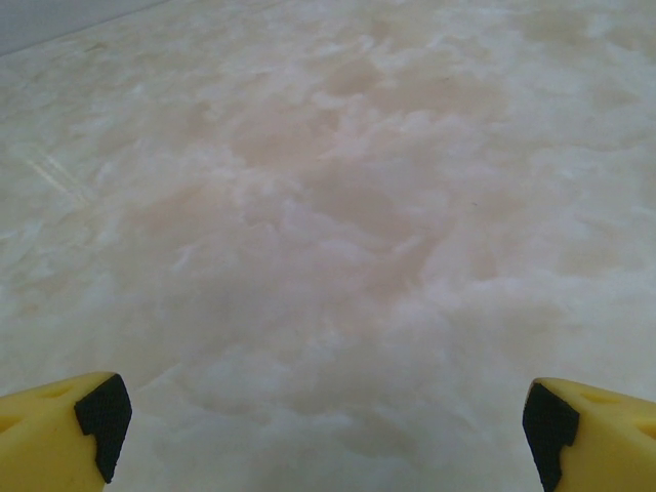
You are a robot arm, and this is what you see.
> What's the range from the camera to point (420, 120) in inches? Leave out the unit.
9.3
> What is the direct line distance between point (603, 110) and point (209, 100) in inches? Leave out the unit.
9.6
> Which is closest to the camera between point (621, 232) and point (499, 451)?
point (499, 451)
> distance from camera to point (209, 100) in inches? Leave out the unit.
11.4
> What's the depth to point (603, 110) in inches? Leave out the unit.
8.4
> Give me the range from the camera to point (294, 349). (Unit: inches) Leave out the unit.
7.0
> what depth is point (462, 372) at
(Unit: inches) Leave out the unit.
6.3
